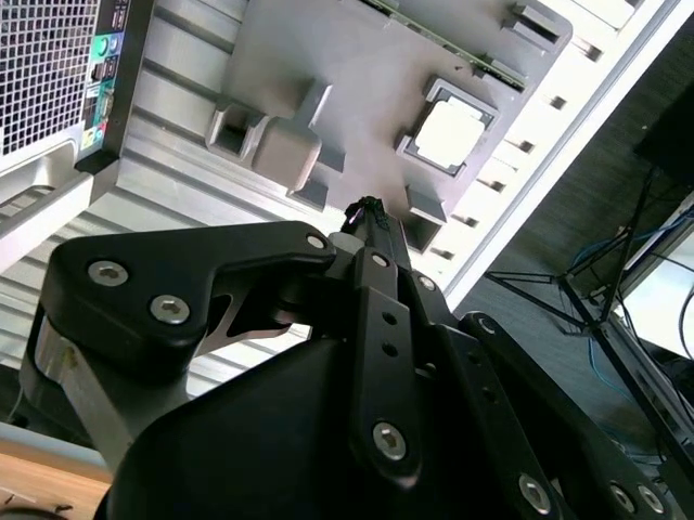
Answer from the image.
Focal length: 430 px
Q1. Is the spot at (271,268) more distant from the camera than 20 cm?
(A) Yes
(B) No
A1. (B) No

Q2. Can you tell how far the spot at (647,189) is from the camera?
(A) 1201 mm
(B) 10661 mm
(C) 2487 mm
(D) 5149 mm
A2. (A) 1201 mm

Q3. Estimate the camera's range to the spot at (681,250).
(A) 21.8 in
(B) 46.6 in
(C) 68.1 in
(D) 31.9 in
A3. (B) 46.6 in

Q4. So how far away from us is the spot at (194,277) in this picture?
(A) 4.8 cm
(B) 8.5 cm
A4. (B) 8.5 cm

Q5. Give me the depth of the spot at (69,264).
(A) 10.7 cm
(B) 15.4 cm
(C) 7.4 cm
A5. (C) 7.4 cm

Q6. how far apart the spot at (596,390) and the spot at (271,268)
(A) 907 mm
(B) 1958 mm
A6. (B) 1958 mm

